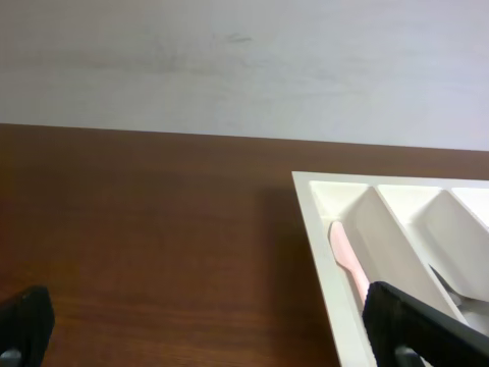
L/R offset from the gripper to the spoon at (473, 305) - Right 24 cm
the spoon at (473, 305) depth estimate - 30 cm
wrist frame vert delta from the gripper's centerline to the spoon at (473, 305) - Down 16 cm
